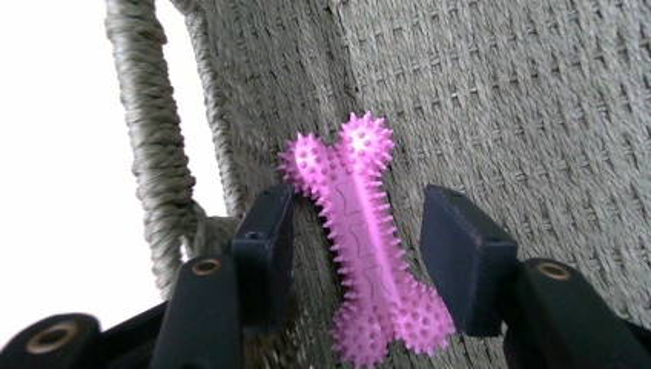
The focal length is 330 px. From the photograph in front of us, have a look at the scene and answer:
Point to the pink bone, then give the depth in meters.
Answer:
(366, 240), 0.155 meters

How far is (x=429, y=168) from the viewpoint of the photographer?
18.0 cm

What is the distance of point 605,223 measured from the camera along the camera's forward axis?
16.6cm

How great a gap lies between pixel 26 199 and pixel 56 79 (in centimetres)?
8.4

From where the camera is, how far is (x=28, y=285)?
0.220 meters

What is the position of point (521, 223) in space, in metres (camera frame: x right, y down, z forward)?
(0.102, 0.020, 0.172)

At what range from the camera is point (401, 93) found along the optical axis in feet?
0.603

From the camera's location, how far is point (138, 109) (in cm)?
7.8

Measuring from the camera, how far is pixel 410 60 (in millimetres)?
184

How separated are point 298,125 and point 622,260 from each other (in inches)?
7.07

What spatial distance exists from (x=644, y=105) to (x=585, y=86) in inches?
1.10

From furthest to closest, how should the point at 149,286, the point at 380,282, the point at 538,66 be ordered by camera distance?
the point at 149,286 > the point at 538,66 > the point at 380,282

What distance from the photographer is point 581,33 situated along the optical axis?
17.2 cm

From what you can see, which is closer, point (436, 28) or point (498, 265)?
point (498, 265)

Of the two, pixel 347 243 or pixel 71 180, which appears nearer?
pixel 347 243

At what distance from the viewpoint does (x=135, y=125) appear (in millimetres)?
78

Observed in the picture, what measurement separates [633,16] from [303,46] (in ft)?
0.560

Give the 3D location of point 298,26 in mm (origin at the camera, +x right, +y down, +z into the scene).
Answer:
(-15, -92, 194)
